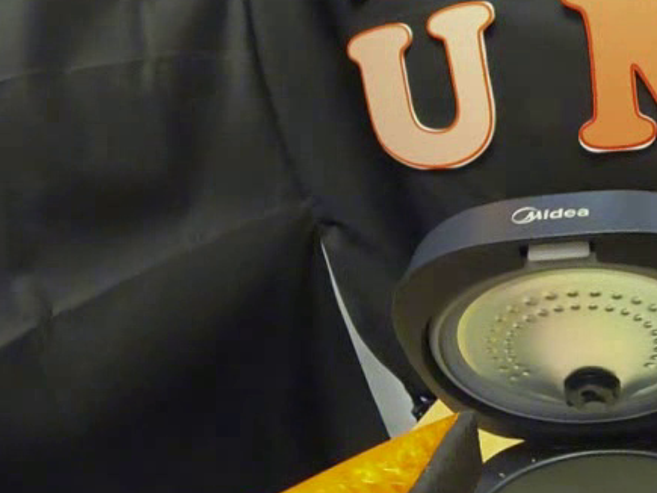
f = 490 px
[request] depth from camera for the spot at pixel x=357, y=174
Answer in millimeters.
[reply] 1060 millimeters
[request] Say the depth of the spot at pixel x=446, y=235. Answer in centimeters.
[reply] 25.8 centimeters
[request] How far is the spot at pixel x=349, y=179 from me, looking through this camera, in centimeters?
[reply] 106.8 centimeters
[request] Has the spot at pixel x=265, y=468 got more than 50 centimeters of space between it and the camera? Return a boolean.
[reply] True
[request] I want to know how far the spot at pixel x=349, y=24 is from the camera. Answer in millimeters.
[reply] 899 millimeters
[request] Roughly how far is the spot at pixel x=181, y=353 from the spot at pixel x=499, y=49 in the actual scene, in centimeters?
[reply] 79.7 centimeters
